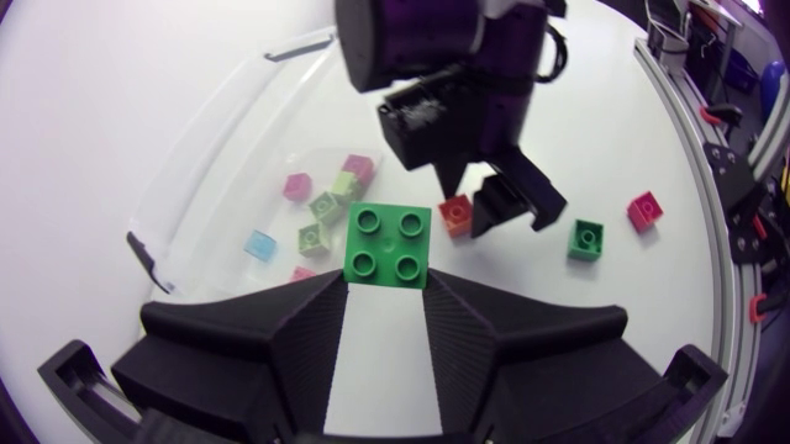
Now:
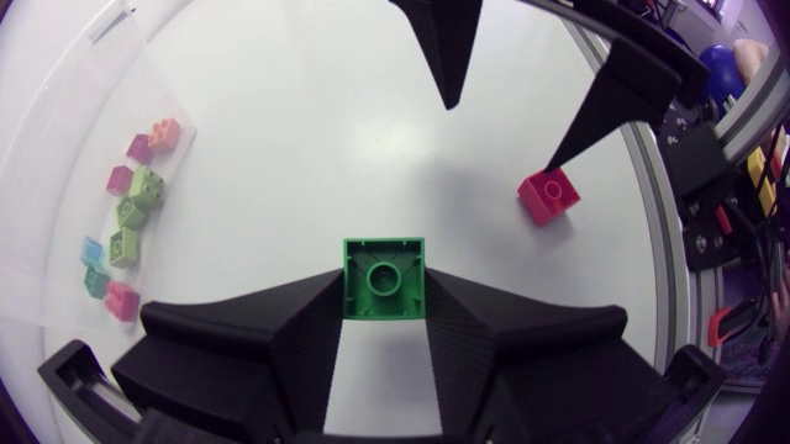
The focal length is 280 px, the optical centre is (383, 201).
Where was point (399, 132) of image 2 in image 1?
[553, 170]
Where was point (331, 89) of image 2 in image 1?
hidden
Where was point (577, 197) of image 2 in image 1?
[661, 212]
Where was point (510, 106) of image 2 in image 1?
[619, 153]
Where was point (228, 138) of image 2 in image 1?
hidden
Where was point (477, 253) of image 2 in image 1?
[605, 250]
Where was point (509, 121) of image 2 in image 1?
[619, 164]
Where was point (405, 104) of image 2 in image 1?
[554, 149]
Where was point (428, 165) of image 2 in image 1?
[574, 193]
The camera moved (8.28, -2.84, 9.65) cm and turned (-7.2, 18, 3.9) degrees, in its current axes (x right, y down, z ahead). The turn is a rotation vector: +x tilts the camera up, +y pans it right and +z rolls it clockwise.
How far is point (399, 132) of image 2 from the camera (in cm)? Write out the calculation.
Match in image 1: (553, 170)
Lens distortion: too large to triangulate
Estimated depth ≈ 21.5 cm
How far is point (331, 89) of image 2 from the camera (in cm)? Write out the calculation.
Match in image 1: hidden, so can't triangulate
Estimated depth ≈ 24.4 cm
